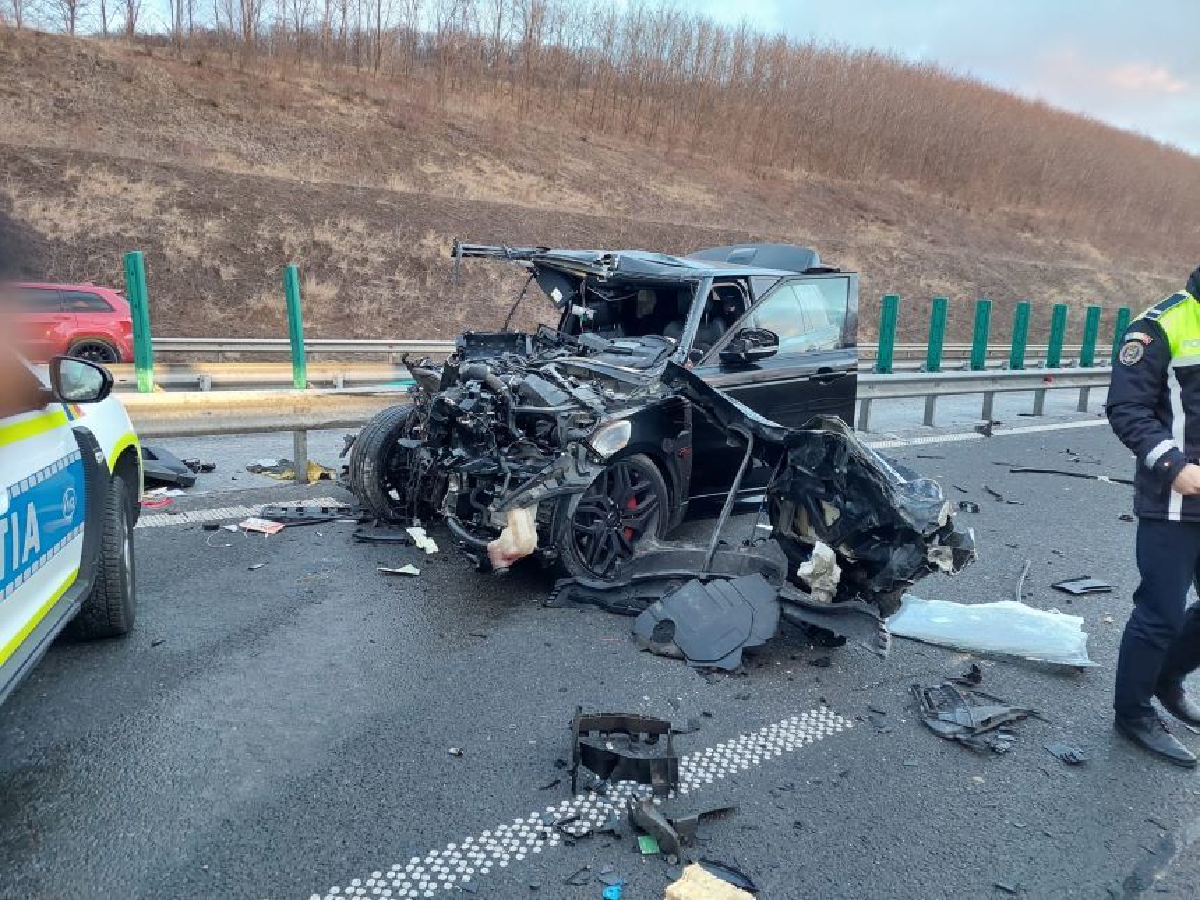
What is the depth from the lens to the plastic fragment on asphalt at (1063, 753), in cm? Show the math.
Edges: (1045, 747), (1087, 761)
Actual size across the line of sight ≈ 17.3 cm
Size in the image = √((1087 − 1045)² + (761 − 747)²) = 44 px
Focal length ≈ 850 px
Distance = focal length × actual size / size in the image = 850 × 17.3 / 44 = 334.2 cm
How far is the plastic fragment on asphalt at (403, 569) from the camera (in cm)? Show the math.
Edges: (380, 570), (420, 570)
Actual size across the line of sight ≈ 22.6 cm
Size in the image = 420 − 380 = 40 px
Distance = focal length × actual size / size in the image = 850 × 22.6 / 40 = 480.2 cm
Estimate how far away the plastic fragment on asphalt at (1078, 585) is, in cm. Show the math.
Edges: (1053, 589), (1108, 583)
Actual size across the line of sight ≈ 33.3 cm
Size in the image = √((1108 − 1053)² + (589 − 583)²) = 55 px
Distance = focal length × actual size / size in the image = 850 × 33.3 / 55 = 514.6 cm
